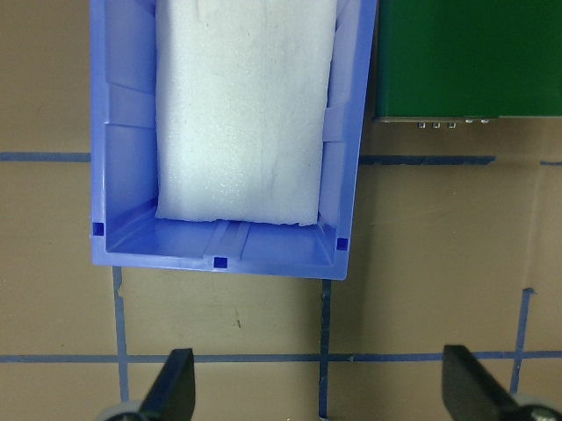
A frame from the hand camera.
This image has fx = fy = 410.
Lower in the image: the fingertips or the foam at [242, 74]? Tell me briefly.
In the image, the fingertips appear lower than the foam at [242, 74].

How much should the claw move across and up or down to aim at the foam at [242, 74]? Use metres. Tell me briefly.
Adjust 0.053 m to the left and 0.161 m up.

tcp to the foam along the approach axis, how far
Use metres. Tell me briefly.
I'd say 0.246 m.

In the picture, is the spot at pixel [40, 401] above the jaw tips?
No.

